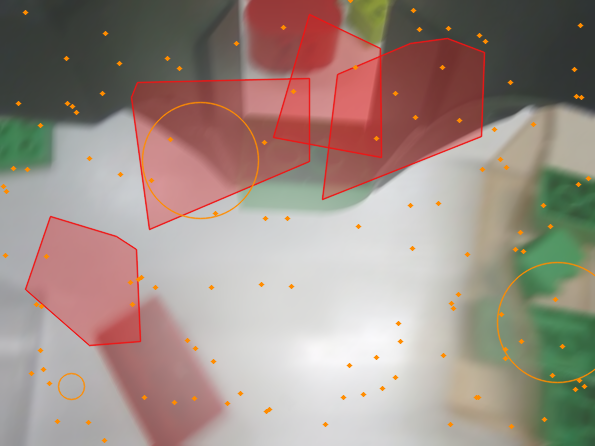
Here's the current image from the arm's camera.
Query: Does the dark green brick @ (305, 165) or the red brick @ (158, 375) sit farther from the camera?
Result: The red brick.
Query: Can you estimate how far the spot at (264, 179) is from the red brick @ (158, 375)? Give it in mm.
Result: 101 mm.
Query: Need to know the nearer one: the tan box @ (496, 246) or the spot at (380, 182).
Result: The spot at (380, 182).
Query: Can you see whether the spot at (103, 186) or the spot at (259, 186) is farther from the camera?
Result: The spot at (103, 186).
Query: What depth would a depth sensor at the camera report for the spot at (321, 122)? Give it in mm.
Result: 136 mm.
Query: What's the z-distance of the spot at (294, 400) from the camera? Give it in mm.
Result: 177 mm.
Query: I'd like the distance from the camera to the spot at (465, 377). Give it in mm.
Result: 186 mm.
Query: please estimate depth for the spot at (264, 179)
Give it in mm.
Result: 127 mm.
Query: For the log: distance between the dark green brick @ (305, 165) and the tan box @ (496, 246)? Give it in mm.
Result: 146 mm.
